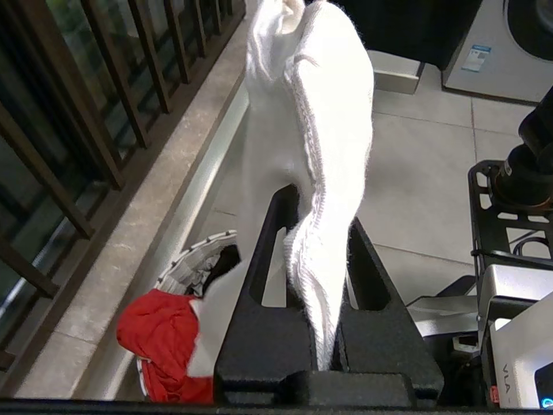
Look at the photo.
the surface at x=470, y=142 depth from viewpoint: 133.9 cm
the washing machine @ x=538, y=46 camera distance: 123.4 cm
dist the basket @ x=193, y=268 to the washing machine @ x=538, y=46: 132.3 cm
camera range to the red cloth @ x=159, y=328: 58.1 cm
